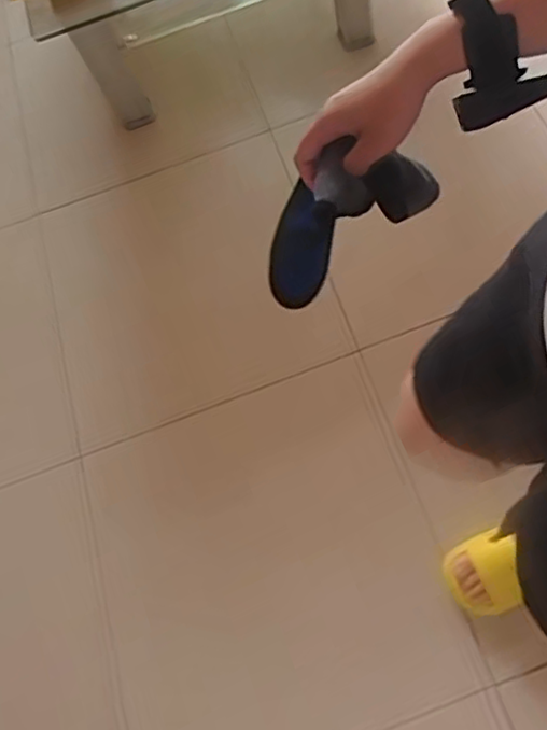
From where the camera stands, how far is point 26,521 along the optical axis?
144.7cm

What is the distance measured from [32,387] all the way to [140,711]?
2.143 ft

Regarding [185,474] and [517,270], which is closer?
[517,270]

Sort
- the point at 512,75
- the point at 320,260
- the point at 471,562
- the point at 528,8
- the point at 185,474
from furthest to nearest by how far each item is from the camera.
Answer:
1. the point at 185,474
2. the point at 471,562
3. the point at 320,260
4. the point at 512,75
5. the point at 528,8

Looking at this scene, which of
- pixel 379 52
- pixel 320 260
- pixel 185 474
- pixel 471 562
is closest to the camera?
pixel 320 260

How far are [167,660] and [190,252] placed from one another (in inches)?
32.31

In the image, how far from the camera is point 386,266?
1.212 meters

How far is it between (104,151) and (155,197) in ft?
0.713

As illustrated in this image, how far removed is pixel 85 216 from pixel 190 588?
82.0 cm

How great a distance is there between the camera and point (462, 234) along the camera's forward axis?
46.62 inches

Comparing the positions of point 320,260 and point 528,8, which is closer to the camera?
point 528,8

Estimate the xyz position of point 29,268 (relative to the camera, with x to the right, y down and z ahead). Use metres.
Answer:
(-0.559, -0.237, 1.629)

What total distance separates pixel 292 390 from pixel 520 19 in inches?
41.37

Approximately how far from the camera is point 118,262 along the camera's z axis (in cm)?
165.9

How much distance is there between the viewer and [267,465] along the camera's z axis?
1449 mm

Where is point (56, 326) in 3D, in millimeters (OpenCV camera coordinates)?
(-492, -106, 1644)

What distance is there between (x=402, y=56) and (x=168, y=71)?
1217mm

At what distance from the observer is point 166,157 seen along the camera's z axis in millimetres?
1620

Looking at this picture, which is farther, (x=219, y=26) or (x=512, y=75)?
(x=219, y=26)

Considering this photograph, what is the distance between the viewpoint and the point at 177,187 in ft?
5.348

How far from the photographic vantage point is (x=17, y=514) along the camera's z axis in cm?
145.0

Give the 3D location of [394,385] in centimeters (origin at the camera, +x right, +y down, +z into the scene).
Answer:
(23.8, 2.4, 141.1)

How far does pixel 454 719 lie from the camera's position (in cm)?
124.2
